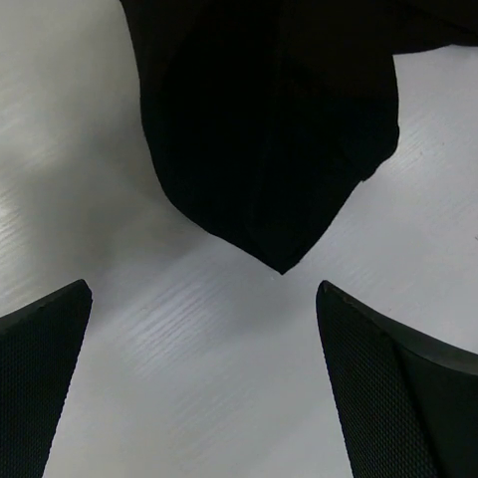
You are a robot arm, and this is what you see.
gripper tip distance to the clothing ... 3 inches
